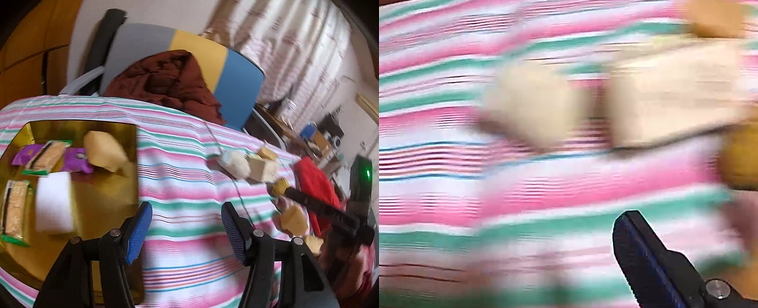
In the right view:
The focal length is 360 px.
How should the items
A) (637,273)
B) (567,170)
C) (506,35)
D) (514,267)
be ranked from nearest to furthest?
(637,273) → (514,267) → (567,170) → (506,35)

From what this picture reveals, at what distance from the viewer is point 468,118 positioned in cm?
28.9

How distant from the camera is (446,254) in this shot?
0.22m

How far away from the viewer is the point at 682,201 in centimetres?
22.6

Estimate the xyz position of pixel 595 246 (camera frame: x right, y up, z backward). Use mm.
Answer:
(18, -56, -213)

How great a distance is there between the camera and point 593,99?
0.28 meters

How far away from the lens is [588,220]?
8.79 inches

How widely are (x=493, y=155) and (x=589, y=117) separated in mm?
78

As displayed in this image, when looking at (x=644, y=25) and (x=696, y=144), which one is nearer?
(x=696, y=144)

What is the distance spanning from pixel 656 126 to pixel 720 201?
0.07 metres

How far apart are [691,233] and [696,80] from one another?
93 mm

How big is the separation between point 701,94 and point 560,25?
0.597 ft

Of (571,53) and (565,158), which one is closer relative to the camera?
(565,158)

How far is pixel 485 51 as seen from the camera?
0.34 metres

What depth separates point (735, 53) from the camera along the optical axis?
213 mm

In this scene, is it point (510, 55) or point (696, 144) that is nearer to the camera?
point (696, 144)

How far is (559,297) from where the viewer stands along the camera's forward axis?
0.20 metres

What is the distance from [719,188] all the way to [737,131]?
0.04 metres

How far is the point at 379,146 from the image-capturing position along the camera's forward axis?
0.27m

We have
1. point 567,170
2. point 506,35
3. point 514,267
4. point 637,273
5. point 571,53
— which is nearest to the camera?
point 637,273

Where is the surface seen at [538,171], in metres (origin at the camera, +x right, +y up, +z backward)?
(-0.021, -0.012, -0.246)

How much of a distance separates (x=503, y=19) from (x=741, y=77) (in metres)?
0.26

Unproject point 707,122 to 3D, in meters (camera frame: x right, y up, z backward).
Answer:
(0.092, 0.018, -0.222)
